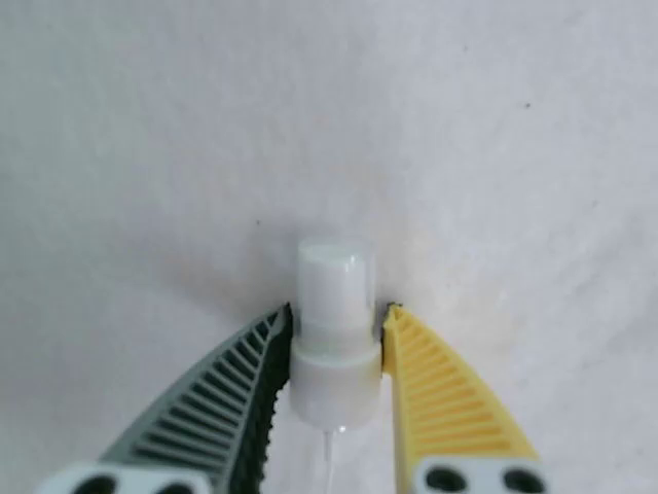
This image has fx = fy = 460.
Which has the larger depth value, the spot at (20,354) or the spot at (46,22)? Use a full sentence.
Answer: When the spot at (20,354) and the spot at (46,22) are compared by camera distance, the farther is the spot at (20,354).
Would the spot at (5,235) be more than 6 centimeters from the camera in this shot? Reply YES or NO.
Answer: YES.
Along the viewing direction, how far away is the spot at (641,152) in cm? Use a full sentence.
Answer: As far as I can tell, the spot at (641,152) is 12.9 centimeters from the camera.
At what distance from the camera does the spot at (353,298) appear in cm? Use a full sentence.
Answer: The camera is separated from the spot at (353,298) by 11.5 centimeters.
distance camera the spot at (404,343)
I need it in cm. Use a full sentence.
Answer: In camera coordinates, the spot at (404,343) has a depth of 11.6 centimeters.
